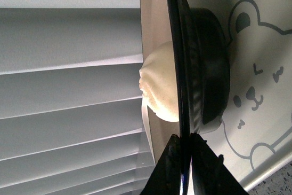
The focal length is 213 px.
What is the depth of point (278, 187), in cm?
14.1
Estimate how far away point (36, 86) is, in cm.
39.6
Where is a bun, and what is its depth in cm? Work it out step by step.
Location: (159, 88)
Endpoints: (154, 50), (161, 118)
Apparent span = √((161 − 154)² + (118 − 50)²) = 68 px
Physical span ≈ 5.3 cm
Distance from the camera = focal length × physical span / apparent span = 213 × 5.3 / 68 = 16.6 cm
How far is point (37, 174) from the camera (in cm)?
59.8
